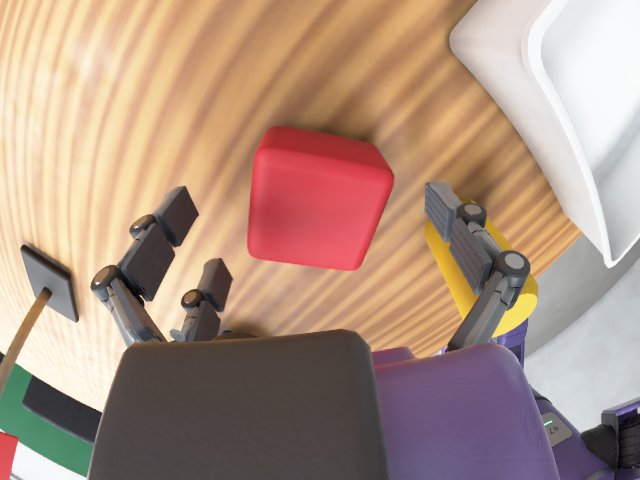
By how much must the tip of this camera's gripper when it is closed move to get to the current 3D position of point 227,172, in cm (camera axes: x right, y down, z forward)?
(-5.9, -3.2, 2.1)

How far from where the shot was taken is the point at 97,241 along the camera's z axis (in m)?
0.205

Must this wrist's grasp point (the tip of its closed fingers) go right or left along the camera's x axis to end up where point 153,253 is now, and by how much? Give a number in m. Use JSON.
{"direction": "left", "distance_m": 0.068}

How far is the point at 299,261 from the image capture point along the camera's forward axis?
0.523 feet

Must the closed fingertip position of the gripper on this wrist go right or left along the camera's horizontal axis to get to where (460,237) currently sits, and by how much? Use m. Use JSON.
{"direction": "right", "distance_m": 0.064}

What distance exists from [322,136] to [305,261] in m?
0.072

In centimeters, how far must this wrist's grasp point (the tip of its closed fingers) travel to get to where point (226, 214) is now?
7.8

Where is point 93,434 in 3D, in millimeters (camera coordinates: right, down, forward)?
(-1168, 1003, 809)

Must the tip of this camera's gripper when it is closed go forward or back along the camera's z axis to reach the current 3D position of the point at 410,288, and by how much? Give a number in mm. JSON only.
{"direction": "forward", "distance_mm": 102}

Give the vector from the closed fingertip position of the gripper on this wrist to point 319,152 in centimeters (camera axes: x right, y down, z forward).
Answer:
(0.3, -2.8, -2.8)

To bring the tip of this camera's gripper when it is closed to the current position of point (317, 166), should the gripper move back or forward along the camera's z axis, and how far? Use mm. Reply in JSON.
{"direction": "back", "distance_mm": 30}

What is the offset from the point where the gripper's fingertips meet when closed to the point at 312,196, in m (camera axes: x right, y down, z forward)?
(0.000, -0.008, -0.021)

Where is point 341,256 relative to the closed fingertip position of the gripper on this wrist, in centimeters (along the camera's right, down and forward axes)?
(1.6, 2.3, 0.4)

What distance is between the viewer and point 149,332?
0.063 metres

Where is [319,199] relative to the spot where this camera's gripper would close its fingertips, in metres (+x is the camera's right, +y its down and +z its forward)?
(0.003, -0.007, -0.020)

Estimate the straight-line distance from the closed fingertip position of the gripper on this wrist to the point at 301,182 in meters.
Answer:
0.030

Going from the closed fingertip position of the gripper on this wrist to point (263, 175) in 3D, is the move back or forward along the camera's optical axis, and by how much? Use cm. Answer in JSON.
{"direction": "back", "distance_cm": 2.9}

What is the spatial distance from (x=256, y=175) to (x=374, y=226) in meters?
0.067

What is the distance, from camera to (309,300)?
0.852 feet

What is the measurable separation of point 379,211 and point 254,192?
0.065 meters
